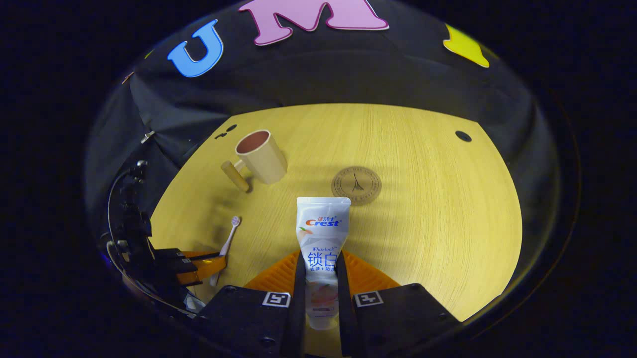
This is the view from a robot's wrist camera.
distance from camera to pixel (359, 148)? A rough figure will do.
36 cm

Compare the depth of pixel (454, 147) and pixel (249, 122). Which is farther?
pixel (249, 122)

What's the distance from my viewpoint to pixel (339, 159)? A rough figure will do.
36 cm

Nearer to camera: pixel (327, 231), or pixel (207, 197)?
pixel (327, 231)

